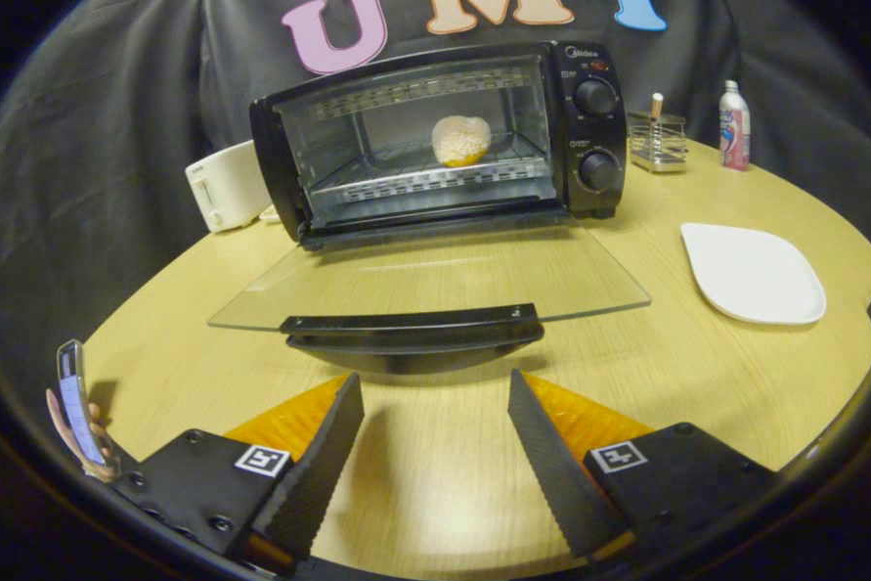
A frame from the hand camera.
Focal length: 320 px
For a 30 mm opening, is the food located at (459, 133) narrow enough? Answer: No
